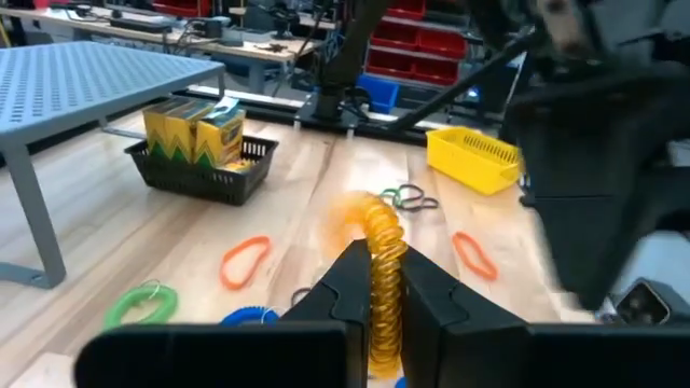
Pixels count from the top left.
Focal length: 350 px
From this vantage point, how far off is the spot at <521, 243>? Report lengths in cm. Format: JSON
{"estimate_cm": 44.4}

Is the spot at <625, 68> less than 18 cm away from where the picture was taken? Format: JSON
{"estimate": true}

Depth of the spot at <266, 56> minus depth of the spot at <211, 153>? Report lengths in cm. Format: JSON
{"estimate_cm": 135.9}

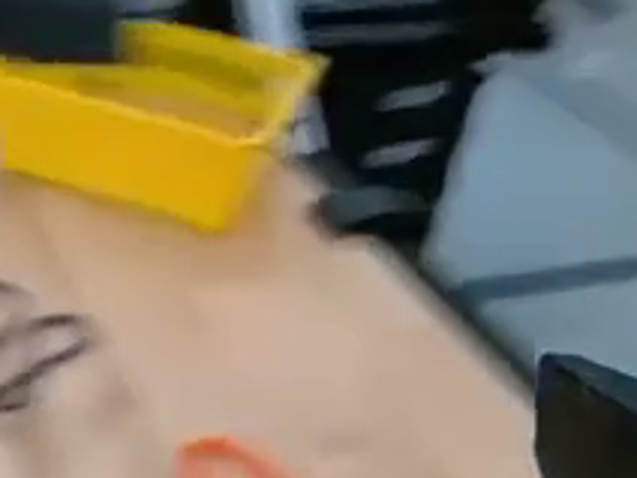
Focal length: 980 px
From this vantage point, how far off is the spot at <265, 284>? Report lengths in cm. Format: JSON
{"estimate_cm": 43.7}

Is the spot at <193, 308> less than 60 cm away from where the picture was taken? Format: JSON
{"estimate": true}

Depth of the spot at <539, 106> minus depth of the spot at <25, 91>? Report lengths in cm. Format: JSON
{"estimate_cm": 239.3}

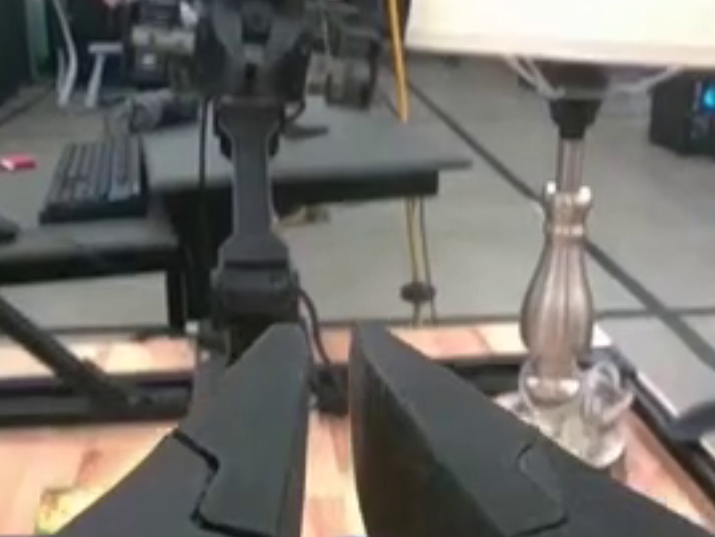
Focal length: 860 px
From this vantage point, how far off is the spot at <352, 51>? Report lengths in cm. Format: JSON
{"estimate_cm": 61.9}

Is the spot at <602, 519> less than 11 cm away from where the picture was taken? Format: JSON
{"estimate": true}

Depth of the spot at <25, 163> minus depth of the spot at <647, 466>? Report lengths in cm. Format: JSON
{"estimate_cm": 66.3}

